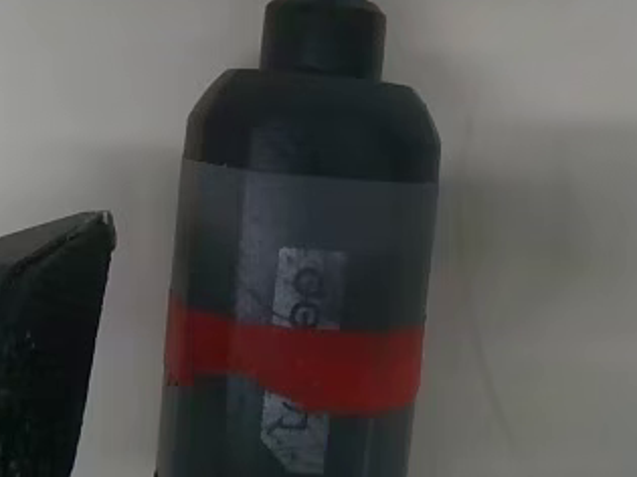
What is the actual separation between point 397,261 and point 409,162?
1.3 centimetres

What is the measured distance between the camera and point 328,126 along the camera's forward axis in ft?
0.320

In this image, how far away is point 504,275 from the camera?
0.405 feet

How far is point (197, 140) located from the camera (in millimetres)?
104

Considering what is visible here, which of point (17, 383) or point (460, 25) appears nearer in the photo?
point (17, 383)

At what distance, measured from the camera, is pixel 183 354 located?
0.105 m

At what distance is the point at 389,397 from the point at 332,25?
48 millimetres

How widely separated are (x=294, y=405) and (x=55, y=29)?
0.213 ft

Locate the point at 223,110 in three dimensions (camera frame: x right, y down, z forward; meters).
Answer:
(-0.012, -0.017, 0.101)

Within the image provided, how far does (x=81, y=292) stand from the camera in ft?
0.318

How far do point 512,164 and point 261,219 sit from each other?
0.149 feet

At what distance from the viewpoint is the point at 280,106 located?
9.8 centimetres

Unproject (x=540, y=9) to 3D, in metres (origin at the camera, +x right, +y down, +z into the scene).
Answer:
(0.034, -0.035, 0.120)

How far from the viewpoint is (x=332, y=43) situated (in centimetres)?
10.2

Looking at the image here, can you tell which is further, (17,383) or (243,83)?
(243,83)

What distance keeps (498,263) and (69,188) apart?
66mm

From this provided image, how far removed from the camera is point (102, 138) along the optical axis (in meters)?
0.119

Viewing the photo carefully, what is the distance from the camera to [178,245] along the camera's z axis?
108mm

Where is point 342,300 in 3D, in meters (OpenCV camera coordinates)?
(0.003, 0.007, 0.099)

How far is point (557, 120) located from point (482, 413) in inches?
1.82
